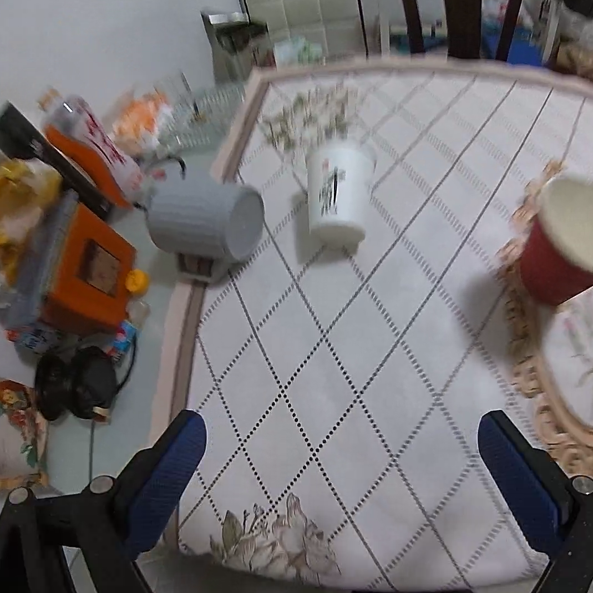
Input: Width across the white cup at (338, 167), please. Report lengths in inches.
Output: 2.2 inches
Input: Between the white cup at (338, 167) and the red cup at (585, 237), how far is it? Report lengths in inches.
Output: 8.6 inches
